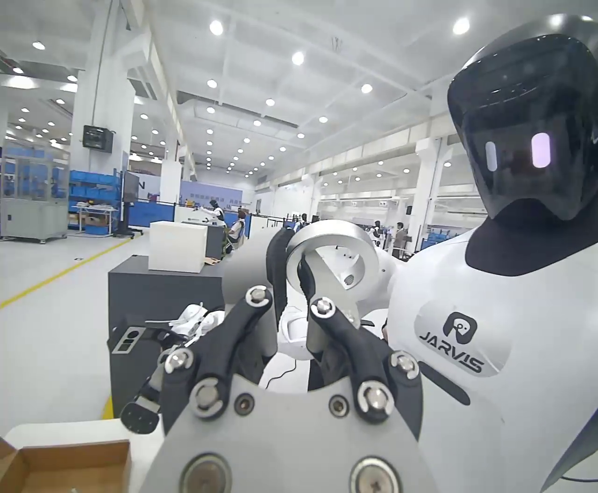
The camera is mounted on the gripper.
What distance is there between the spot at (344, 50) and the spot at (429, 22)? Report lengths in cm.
Going straight from the spot at (344, 50) to the spot at (429, 22) covers 137.8cm.

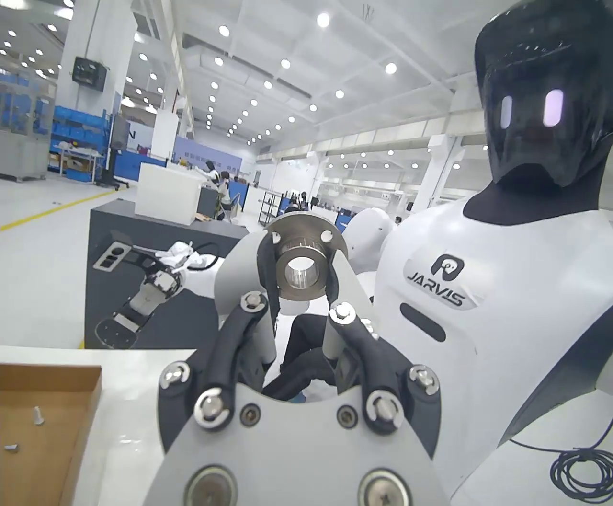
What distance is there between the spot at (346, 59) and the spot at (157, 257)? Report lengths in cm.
Going straight from the spot at (346, 59) to the spot at (157, 257) covers 588.0cm.

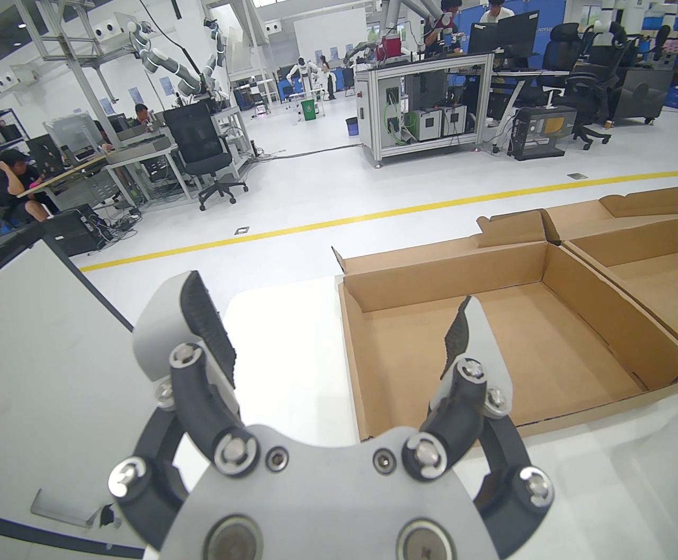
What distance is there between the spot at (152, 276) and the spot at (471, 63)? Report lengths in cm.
Going straight from the spot at (152, 276) to the spot at (471, 63) covers 352.8cm.

